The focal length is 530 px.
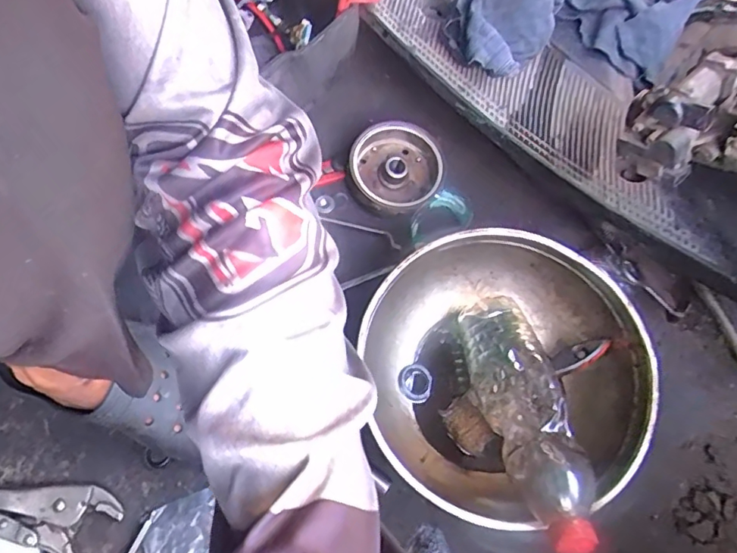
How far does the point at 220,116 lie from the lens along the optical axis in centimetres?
22.8

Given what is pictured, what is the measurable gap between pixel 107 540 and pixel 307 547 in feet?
1.398

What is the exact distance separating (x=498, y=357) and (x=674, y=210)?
205 millimetres

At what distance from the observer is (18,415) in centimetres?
52.8

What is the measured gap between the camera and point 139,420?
18.94 inches

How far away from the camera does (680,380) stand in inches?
22.60

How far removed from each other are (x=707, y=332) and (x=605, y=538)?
23.3cm

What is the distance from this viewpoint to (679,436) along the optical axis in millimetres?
548

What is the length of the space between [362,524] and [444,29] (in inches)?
20.17

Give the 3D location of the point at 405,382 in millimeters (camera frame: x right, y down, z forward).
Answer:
(36, 107, 548)

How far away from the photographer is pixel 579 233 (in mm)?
599

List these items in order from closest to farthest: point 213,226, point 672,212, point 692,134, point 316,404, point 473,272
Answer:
point 316,404, point 213,226, point 692,134, point 672,212, point 473,272

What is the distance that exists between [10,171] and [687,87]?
0.400 m

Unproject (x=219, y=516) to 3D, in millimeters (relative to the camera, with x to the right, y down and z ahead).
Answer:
(-63, 100, 223)

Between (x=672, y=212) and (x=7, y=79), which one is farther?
(x=672, y=212)

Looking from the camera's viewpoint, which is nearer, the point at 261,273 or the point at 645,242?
the point at 261,273

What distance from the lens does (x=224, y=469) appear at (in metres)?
0.210

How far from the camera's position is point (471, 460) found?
0.531 metres

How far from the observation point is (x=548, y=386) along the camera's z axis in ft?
1.564

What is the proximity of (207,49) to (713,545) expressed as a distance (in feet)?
1.952

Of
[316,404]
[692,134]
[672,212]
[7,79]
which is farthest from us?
[672,212]

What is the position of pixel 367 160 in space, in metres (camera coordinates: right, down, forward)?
(-0.002, -0.141, 0.636)

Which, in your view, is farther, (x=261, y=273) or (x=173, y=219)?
(x=173, y=219)
